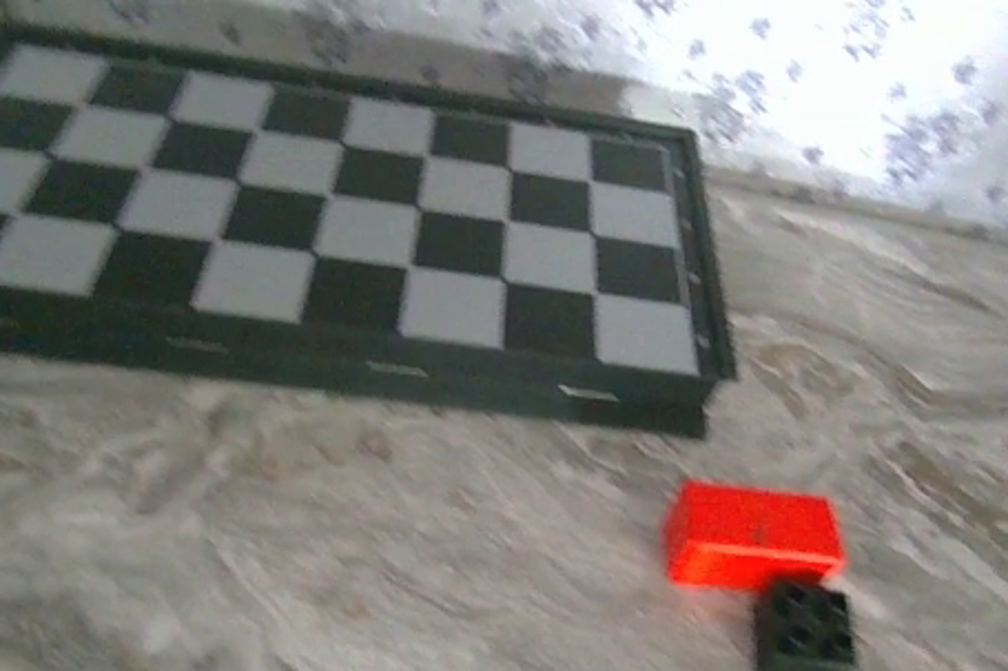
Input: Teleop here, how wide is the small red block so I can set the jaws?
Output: 0.037 m
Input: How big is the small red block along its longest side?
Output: 0.064 m
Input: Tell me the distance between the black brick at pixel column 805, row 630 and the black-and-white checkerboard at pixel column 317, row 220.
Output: 0.258 m
